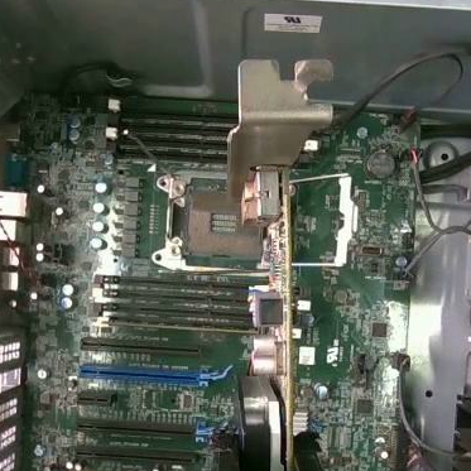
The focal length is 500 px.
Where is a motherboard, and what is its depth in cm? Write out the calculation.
Position in the image: (158, 292)
Edge pixels: (27, 303), (407, 313)
Size in pixels = sqrt((407 - 27)^2 + (313 - 303)^2) = 380 px
Real size: about 28.5 cm
Depth = focal length * real size / size in pixels = 500 * 28.5 / 380 = 37.5 cm
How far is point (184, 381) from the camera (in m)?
0.370
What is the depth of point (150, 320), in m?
0.370
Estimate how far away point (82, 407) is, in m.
0.374
